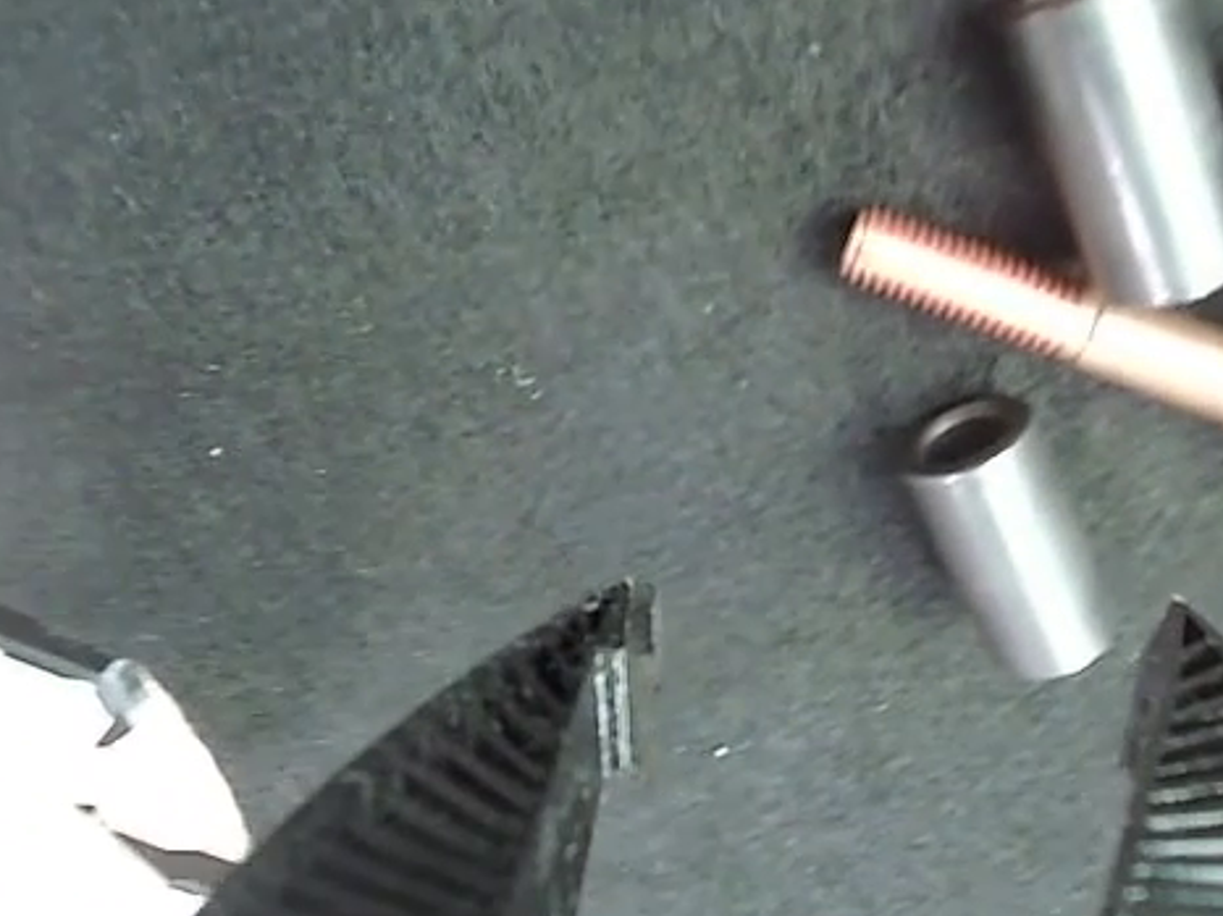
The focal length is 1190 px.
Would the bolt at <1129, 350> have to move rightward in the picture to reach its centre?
No
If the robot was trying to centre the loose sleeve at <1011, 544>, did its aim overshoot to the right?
No
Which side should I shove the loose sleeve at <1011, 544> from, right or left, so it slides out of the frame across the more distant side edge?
Right
